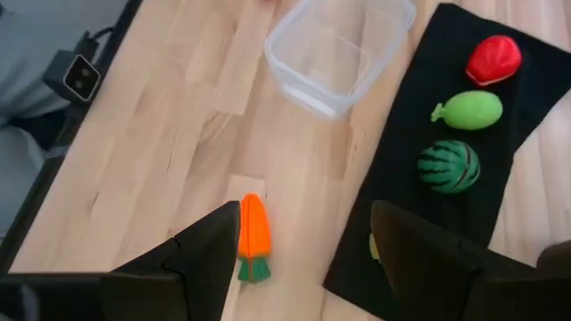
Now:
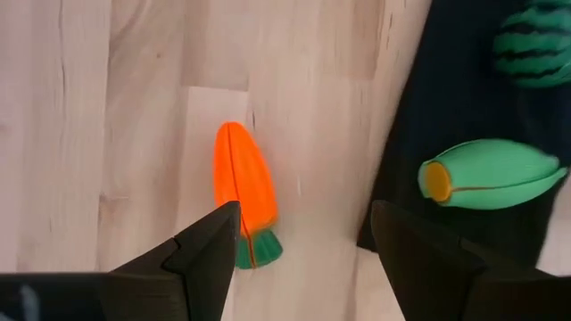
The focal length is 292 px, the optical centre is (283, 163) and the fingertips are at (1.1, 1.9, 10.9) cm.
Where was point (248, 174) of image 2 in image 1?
[256, 223]
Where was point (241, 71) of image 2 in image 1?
[263, 169]
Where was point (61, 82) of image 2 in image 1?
[166, 165]
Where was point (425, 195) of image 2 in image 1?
[372, 256]
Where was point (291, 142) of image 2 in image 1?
[286, 212]
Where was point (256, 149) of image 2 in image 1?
[264, 212]
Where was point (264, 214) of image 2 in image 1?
[262, 248]
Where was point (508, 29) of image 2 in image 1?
[421, 157]
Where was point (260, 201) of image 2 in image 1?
[261, 241]
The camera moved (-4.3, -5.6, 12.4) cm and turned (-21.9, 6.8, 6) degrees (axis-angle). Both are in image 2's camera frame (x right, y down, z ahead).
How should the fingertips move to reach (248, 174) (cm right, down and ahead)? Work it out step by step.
Match in image 1: (256, 223)
Lens distortion: small
With the camera's turn undone = (256, 223) rotated by (21.9, -6.8, -6) degrees = (221, 115)
Parallax in y = 115 - 174 = -59 px
Pixels from centre = 115 - 163 = -48 px
Depth = (focal length × move down - pixels from centre × move ahead) / parallax = (292 × (-5.6) - (-48) × 12.4) / (-59) = (-1635.2 - (-595.2)) / (-59) = -1040 / (-59) = 17.6 cm
Right of the camera = (x - centre x) × depth / focal length = (248 - 283) × 17.6 / 292 = -2.1 cm
Down from the camera = (y - centre y) × depth / focal length = (174 - 163) × 17.6 / 292 = 0.7 cm
Offset = (right, down, depth) - fingertips = (-2.1, 0.7, 17.6) - (1.1, 1.9, 10.9) = (-3.2, -1.2, 6.7) cm
Would the fingertips close on that exact spot? no
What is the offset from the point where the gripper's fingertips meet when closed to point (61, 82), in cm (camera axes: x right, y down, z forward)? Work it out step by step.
Match in image 1: (166, 165)
Lens distortion: small
With the camera's turn undone = (166, 165) rotated by (21.9, -6.8, -6) degrees = (108, 61)
Parallax in x = 108 - 61 = 47 px
Pixels from centre = 108 - 283 = -175 px
Depth = (focal length × move right - pixels from centre × move ahead) / parallax = (292 × (-4.3) - (-175) × 12.4) / 47 = (-1255.6 - (-2170)) / 47 = 914.4 / 47 = 19.5 cm
Right of the camera ≈ -15.1 cm
Down from the camera ≈ -5.4 cm
Offset = (right, down, depth) - fingertips = (-15.1, -5.4, 19.5) - (1.1, 1.9, 10.9) = (-16.2, -7.3, 8.6) cm
Would the fingertips close on that exact spot? no
